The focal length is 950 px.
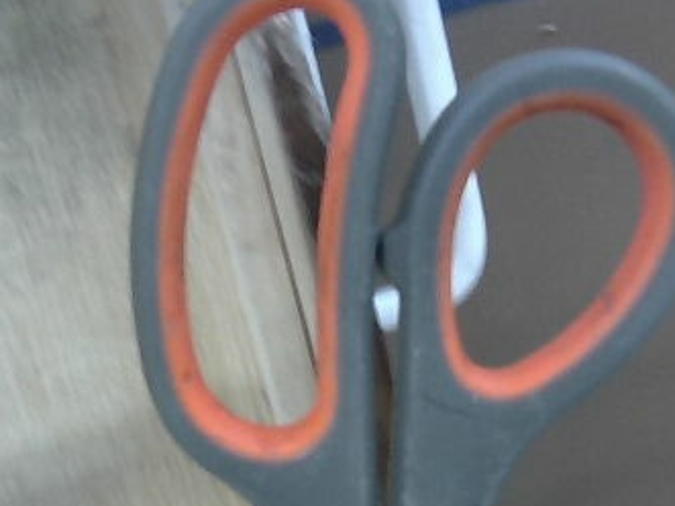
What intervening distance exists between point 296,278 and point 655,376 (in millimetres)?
210

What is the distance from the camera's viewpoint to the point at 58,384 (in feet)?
0.77

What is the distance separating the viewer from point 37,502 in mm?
233

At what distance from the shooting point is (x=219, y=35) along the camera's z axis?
0.13 m

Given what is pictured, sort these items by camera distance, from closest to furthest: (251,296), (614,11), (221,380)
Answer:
1. (251,296)
2. (221,380)
3. (614,11)

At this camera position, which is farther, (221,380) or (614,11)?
(614,11)

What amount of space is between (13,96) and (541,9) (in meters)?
0.20

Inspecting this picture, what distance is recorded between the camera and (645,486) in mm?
366

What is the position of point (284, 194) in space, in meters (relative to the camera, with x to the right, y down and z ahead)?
(-0.011, -0.012, 0.192)

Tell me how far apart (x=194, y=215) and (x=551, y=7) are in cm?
17.7

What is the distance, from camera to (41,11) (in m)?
0.23

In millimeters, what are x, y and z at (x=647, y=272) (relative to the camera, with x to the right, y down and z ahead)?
(45, 3, 139)

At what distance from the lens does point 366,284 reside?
0.14 metres

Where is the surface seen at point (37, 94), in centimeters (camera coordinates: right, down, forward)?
(-7.3, -3.8, 23.2)

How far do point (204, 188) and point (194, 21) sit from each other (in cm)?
10.8

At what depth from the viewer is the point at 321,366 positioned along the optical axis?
0.14 m

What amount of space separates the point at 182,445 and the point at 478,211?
0.10m

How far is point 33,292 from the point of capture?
0.762 feet

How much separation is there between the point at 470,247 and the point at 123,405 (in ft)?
0.31

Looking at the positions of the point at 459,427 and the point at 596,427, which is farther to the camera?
the point at 596,427

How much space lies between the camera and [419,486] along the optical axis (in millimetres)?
139

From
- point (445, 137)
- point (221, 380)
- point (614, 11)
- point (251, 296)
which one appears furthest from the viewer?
point (614, 11)

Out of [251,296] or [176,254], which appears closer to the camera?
[176,254]
